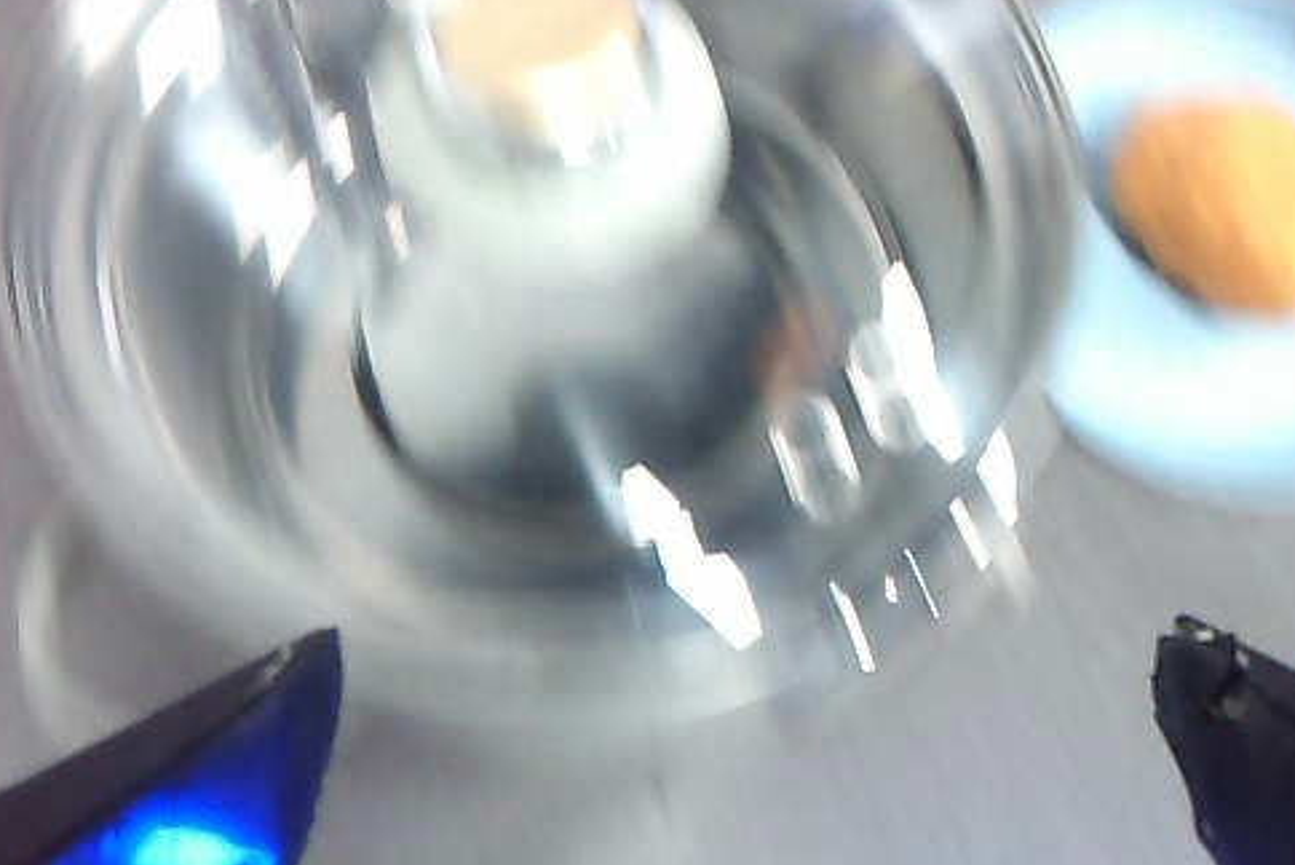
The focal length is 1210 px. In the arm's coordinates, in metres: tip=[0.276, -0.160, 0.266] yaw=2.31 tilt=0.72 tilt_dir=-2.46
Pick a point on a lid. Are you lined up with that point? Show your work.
Lid: at (552, 228)
Spot straight below the gripper: (717, 799)
Offset right in the image ≈ -0.038 m
Offset up in the image ≈ 0.105 m
Image right, in the arm's axes = (cos(yaw), sin(yaw)) = (cos(2.31), sin(2.31)) = (-0.674, 0.739)
Image up, in the arm's axes = (-sin(yaw), cos(yaw)) = (-0.739, -0.674)
Move = offset right · image right + offset up · image up = -0.038 · (-0.674, 0.739) + 0.105 · (-0.739, -0.674) = (-0.052, -0.099) m
New position = tip + move = (0.276, -0.160) + (-0.052, -0.099) = (0.224, -0.259) m
Length of the move = √((-0.052)² + (-0.099)²) = 0.112 m
Lined up (within 0.02 m)? 0.112 ≥ 0.02, so no
